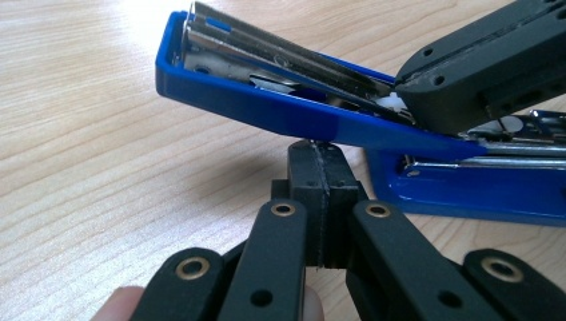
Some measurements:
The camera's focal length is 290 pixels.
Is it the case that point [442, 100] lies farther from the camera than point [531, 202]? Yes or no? no
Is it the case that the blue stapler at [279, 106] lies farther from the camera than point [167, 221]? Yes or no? no
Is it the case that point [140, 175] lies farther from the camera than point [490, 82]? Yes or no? yes
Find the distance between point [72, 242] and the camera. 97 mm
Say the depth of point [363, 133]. 91 mm
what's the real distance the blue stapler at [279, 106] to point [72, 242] 85 mm
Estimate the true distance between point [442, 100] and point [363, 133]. 23 mm
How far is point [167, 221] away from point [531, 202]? 150 mm
